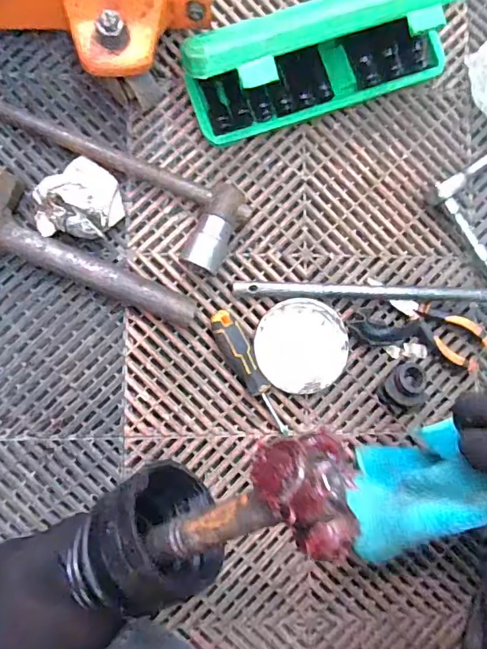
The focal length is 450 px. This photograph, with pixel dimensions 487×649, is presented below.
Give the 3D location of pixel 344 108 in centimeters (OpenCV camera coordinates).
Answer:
(11.8, -25.3, 52.3)

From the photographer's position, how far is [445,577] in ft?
1.694

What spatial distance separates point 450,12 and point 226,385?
1.724 feet

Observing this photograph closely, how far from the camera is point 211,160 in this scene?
1.692 feet

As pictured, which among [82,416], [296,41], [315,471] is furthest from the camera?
[82,416]

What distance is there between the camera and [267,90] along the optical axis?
1.591ft

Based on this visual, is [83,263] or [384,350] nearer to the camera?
[83,263]

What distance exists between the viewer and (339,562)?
1.657ft

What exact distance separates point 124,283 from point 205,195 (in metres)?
0.127

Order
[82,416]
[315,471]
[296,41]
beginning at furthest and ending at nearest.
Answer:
[82,416], [296,41], [315,471]

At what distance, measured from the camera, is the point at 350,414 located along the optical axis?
1.708 ft

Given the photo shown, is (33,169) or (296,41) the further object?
(33,169)

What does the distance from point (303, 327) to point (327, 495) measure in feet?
1.020

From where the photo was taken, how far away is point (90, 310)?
1.650 ft

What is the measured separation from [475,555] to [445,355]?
0.232m

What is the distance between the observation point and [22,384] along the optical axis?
0.492 metres

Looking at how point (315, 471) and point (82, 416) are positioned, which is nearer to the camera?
point (315, 471)

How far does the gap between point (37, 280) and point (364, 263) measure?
367mm

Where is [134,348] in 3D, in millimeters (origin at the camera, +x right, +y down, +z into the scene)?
(-119, 26, 502)

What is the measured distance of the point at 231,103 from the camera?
0.488 m

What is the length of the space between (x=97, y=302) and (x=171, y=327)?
8.7 cm

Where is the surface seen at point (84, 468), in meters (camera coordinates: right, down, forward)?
(-0.170, 0.154, 0.493)

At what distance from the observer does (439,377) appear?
1.734 feet
